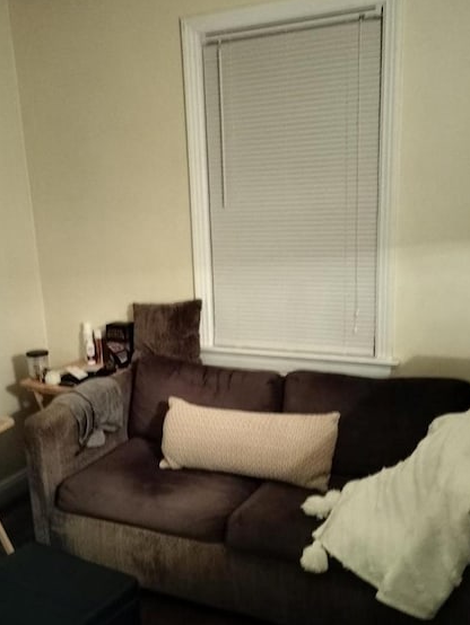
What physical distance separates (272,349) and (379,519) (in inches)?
47.0

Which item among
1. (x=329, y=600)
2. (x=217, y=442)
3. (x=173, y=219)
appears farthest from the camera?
(x=173, y=219)

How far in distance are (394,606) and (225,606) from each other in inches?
26.4

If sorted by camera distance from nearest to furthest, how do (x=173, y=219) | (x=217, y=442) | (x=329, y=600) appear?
(x=329, y=600)
(x=217, y=442)
(x=173, y=219)

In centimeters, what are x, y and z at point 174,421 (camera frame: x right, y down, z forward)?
(-25, 45, 280)

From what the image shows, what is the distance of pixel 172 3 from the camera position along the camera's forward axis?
3067 mm

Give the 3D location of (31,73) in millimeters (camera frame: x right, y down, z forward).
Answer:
(-1005, -1171, 3431)

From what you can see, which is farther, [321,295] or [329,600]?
[321,295]

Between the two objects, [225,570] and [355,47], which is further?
[355,47]

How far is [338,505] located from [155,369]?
1.14 m

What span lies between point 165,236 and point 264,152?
2.01ft

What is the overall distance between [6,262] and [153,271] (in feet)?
2.49

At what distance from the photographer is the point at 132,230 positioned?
3343 mm

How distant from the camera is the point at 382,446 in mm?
2606

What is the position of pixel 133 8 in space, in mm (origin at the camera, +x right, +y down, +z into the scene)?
(-451, -1342, 3139)

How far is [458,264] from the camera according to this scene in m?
2.74

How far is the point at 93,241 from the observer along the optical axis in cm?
345

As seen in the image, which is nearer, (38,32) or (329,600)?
(329,600)

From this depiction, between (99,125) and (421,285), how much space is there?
168 centimetres

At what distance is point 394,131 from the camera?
2761 mm

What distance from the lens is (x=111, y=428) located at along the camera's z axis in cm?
292

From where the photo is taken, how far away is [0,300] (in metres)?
3.39

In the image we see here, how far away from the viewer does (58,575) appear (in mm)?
1957
